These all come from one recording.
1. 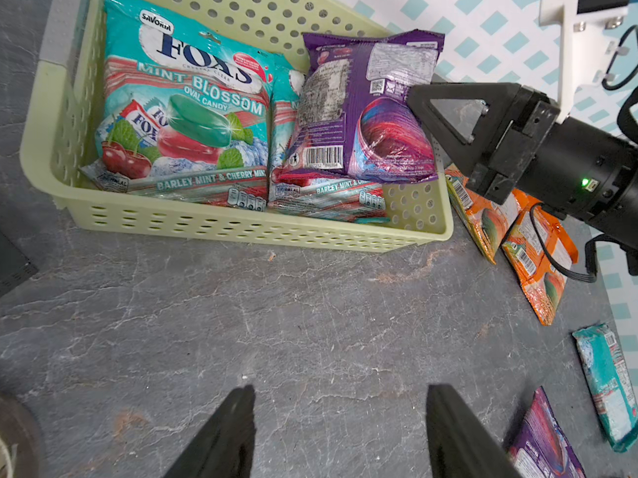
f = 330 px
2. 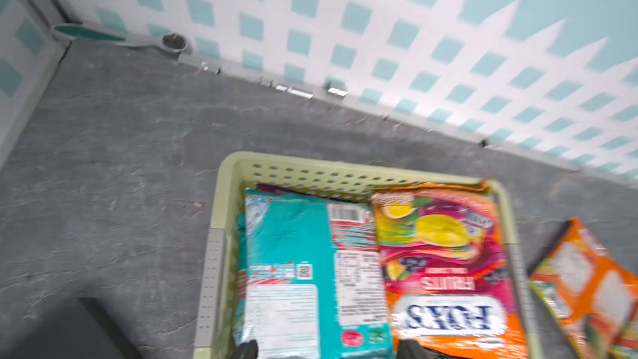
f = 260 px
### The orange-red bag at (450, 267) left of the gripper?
No

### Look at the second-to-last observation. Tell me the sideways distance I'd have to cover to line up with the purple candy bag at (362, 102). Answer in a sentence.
The left-right offset of the purple candy bag at (362, 102) with respect to the end effector is 0.022 m right.

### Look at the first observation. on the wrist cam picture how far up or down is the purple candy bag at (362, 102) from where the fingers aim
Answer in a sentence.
The TCP, moving up or down in the tool frame to center on the purple candy bag at (362, 102), needs to go 0.047 m up.

